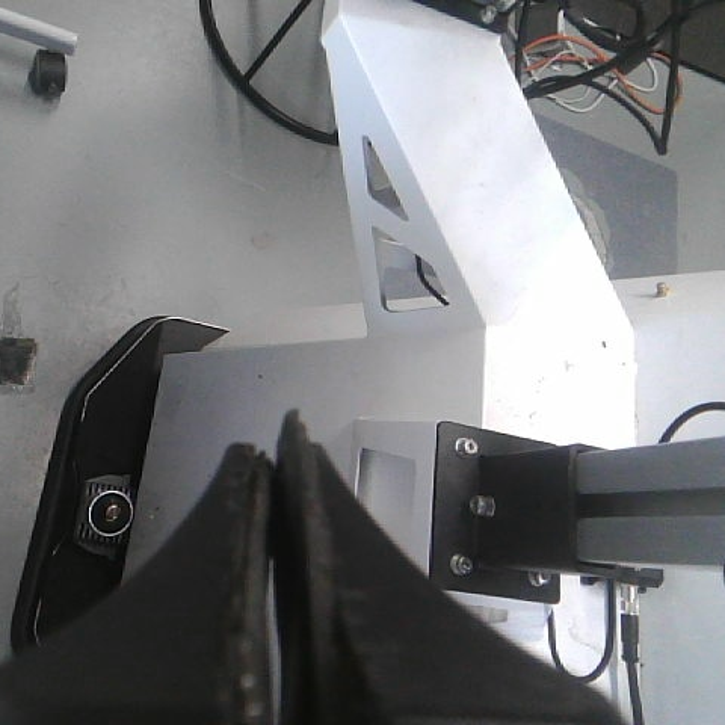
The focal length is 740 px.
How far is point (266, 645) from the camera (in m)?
0.076
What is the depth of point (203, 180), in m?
1.156
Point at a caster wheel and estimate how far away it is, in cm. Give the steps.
Position in the image: (47, 74)
Edge pixels: (47, 50), (47, 97)
Size in pixels = 97 - 50 = 47 px
True size ≈ 6.4 cm
Depth = focal length × true size / size in pixels = 740 × 6.4 / 47 = 100.8 cm
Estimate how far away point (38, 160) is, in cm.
106.5
